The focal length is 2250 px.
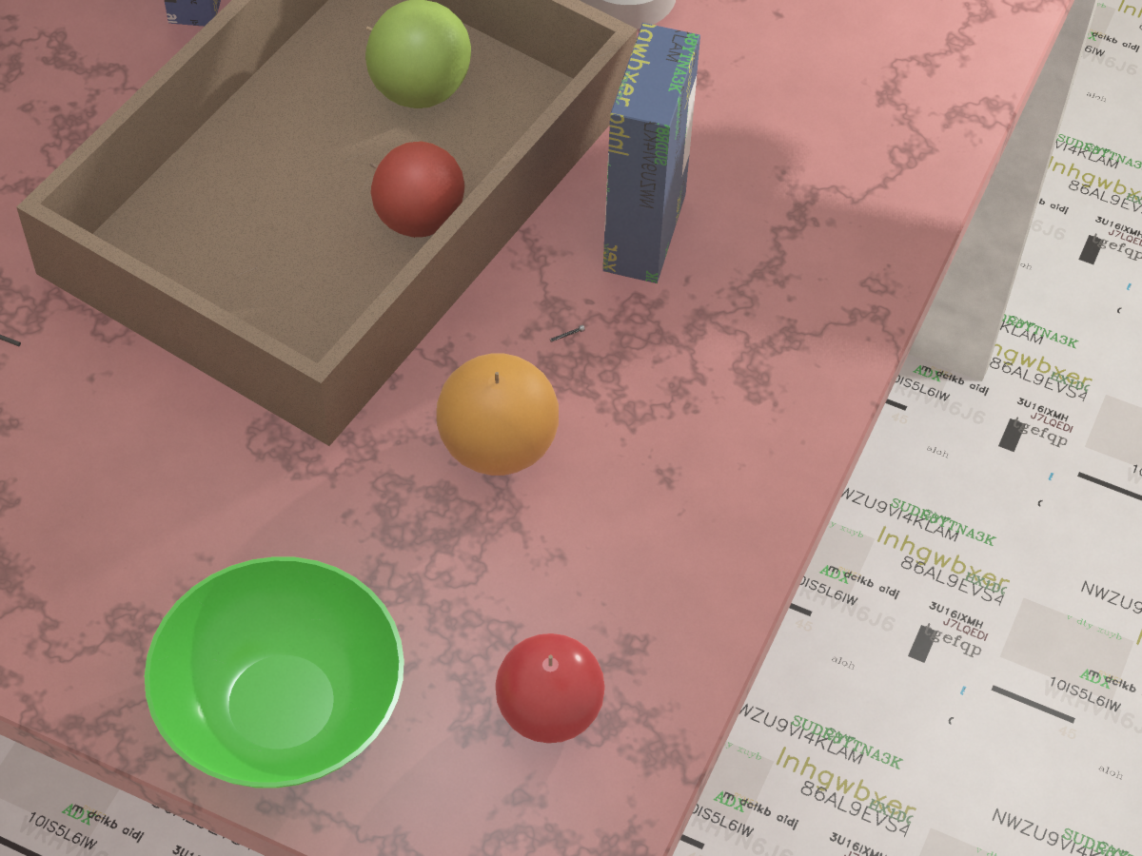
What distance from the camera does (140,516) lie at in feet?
4.874

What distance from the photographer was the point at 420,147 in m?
1.576

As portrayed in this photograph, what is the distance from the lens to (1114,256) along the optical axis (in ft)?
7.965

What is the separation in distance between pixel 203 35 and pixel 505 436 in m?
0.403

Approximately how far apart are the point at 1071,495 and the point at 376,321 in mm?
1008

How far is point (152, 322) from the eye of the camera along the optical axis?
1540 millimetres

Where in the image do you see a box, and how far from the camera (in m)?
(649,151), 1.484 m

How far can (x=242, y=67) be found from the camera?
1680 millimetres

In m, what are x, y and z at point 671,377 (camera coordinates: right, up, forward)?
(0.070, 0.035, 1.555)

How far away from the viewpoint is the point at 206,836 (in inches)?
80.28

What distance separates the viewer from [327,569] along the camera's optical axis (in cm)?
141.0

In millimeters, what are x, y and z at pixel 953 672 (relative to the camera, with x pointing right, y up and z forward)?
(365, -234, 2145)

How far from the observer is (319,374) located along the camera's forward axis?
57.49 inches

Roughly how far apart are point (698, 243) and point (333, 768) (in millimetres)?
498

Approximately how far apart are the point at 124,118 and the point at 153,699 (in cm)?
44.5

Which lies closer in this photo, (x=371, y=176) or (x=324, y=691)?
(x=324, y=691)

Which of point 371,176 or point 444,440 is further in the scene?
point 371,176

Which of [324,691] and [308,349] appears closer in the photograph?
[324,691]
